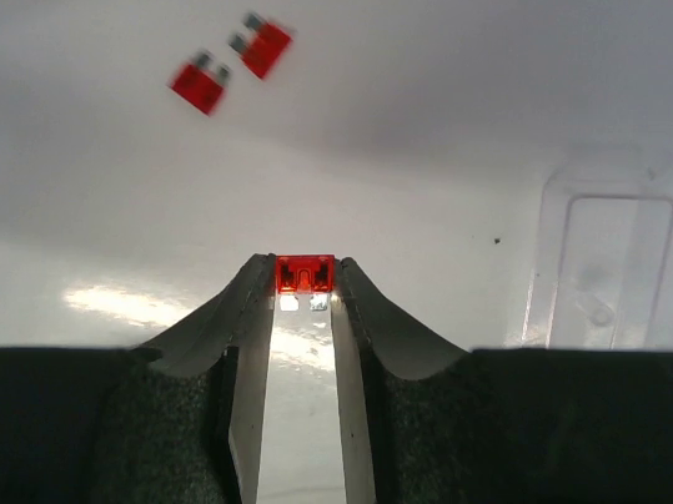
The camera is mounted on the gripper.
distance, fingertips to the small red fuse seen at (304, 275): 1cm
